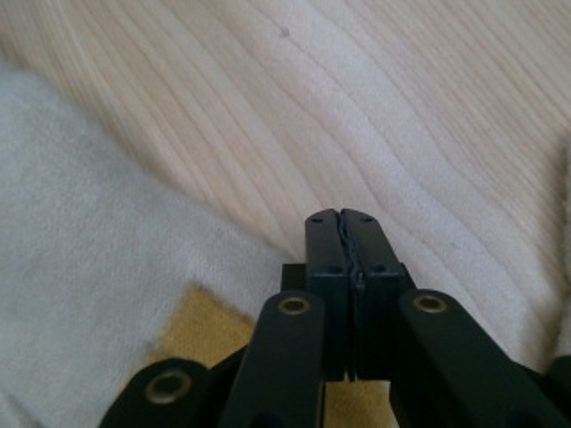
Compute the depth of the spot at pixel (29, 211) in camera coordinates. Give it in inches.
Depth: 4.0 in.

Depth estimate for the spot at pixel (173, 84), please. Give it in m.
Around 0.133 m.

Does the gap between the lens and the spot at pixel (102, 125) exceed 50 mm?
Yes

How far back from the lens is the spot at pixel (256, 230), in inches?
About 4.7 in from the camera.

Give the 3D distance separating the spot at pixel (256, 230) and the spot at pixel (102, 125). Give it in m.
The distance is about 0.063 m.

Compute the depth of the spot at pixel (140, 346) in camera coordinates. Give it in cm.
Around 8.8 cm.

